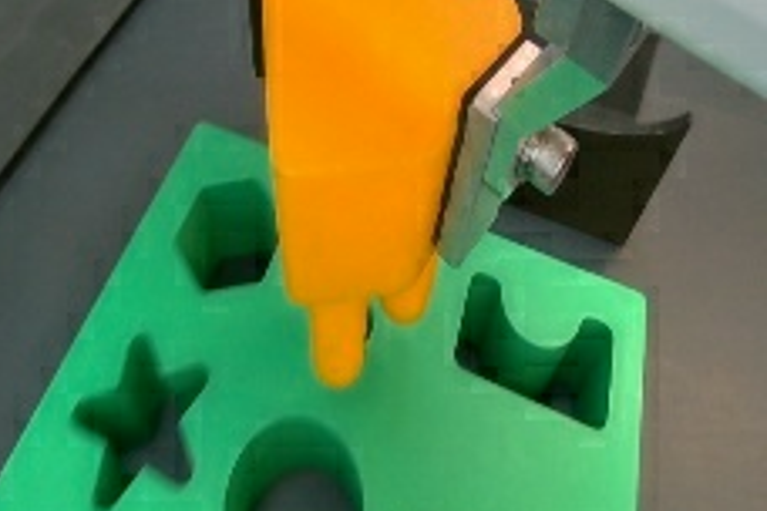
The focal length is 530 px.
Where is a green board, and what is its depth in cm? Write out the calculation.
Position in the image: (486, 445)
Edges: (48, 395), (640, 395)
Apparent size = 640 - 48 = 592 px
Physical size ≈ 24.5 cm
Distance = focal length × physical size / apparent size = 530 × 24.5 / 592 = 21.9 cm
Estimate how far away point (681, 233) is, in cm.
30.5
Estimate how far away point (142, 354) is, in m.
0.240
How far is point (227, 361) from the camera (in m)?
0.225
